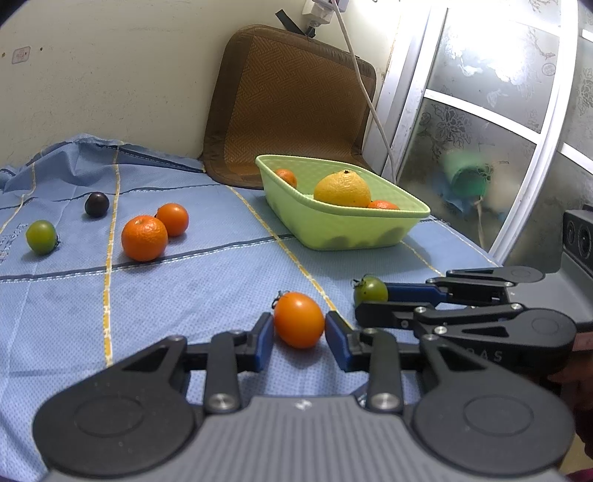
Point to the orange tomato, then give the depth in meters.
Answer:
(298, 320), 0.150 meters

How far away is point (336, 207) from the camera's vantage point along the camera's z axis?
0.23 metres

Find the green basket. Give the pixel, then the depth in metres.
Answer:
(370, 230), 0.266 metres

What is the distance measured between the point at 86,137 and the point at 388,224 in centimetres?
44.2

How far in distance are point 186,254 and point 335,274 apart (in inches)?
5.16

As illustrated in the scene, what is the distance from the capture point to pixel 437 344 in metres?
0.09

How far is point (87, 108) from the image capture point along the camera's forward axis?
0.918 feet

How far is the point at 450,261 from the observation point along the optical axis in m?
0.33

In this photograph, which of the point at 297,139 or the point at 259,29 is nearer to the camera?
the point at 259,29

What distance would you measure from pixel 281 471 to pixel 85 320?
0.538 ft

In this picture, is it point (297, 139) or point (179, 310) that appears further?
point (297, 139)

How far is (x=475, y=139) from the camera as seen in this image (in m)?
0.49

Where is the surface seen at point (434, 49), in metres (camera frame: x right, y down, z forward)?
(0.323, -0.507, 0.481)

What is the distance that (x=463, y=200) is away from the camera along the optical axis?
55.5 centimetres

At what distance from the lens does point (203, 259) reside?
0.712 feet

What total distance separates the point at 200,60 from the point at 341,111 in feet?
1.06

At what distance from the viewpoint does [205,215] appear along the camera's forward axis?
0.933 feet

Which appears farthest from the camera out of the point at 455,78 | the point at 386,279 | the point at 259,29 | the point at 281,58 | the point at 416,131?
the point at 416,131

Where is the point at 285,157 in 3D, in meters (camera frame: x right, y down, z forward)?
(-0.023, -0.133, 0.360)

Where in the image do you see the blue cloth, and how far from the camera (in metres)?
(207, 282), 0.196 metres
